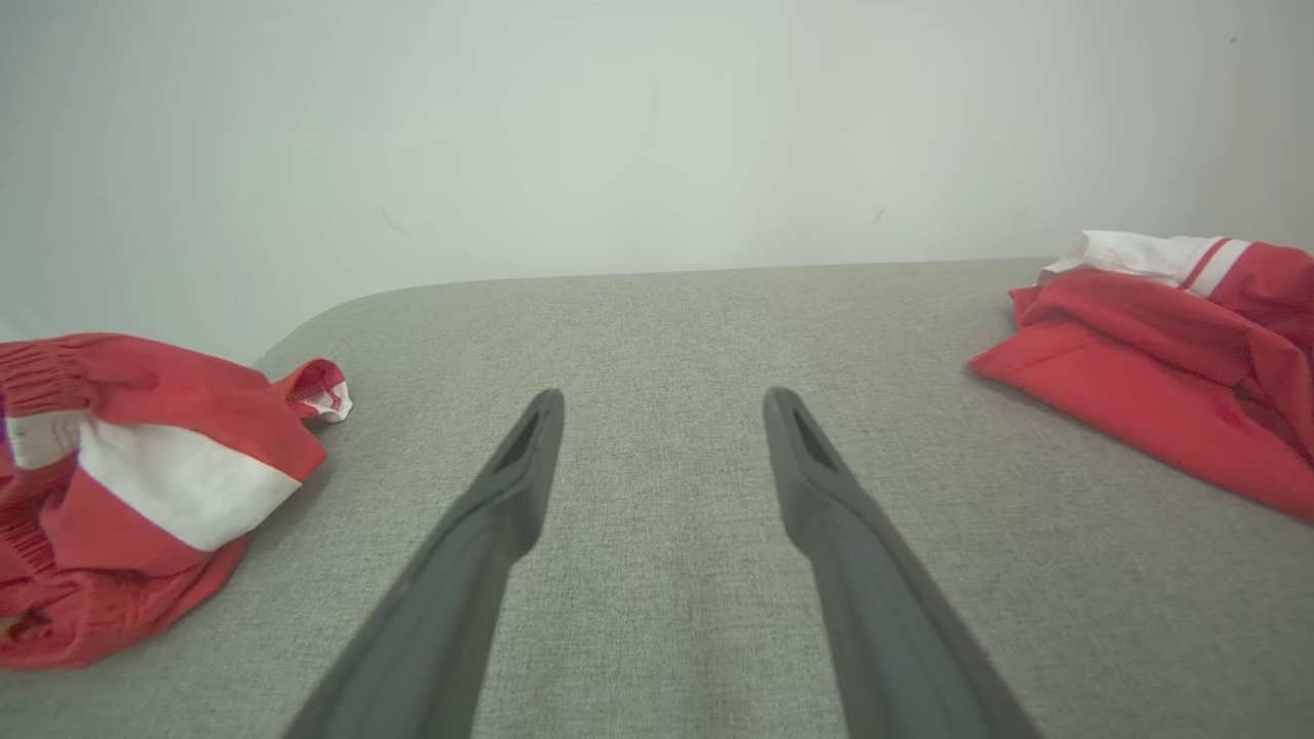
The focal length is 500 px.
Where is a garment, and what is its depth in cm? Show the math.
Pixel: (161, 448)
Endpoints: (175, 347), (175, 620)
Size in pixels = 620 - 347 = 273 px
Real size ≈ 11.4 cm
Distance = focal length * real size / size in pixels = 500 * 11.4 / 273 = 20.9 cm
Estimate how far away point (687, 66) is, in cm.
51.9
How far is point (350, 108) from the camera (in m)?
0.530
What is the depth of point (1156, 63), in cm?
51.8
